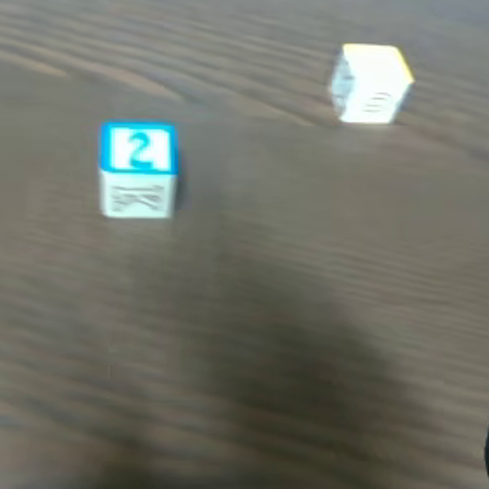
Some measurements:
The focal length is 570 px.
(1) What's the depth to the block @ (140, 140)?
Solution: 0.240 meters
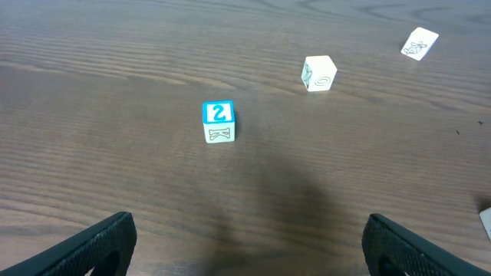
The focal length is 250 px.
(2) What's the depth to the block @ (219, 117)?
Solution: 0.236 meters
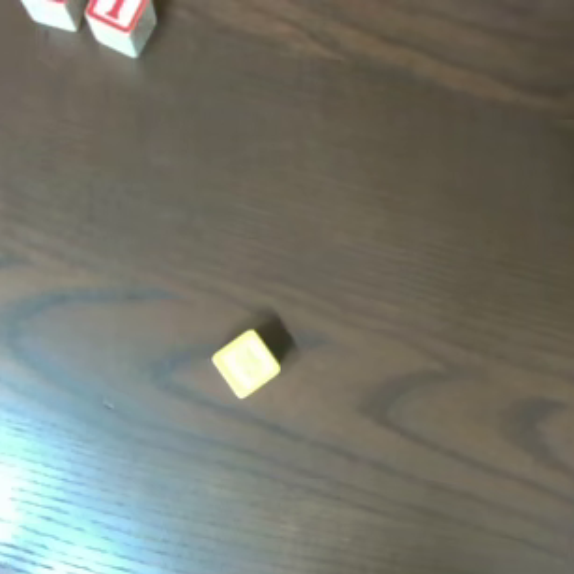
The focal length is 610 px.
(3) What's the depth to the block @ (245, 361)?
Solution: 0.353 meters
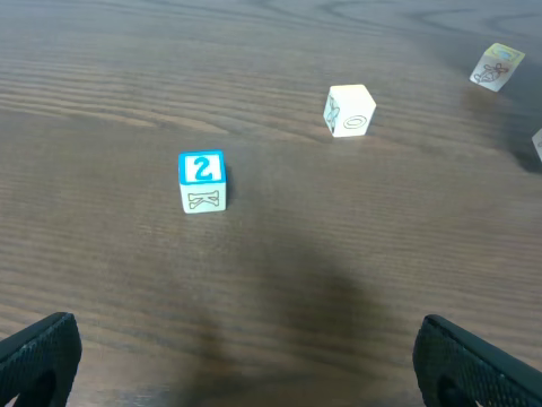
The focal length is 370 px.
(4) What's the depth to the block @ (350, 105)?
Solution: 0.290 meters
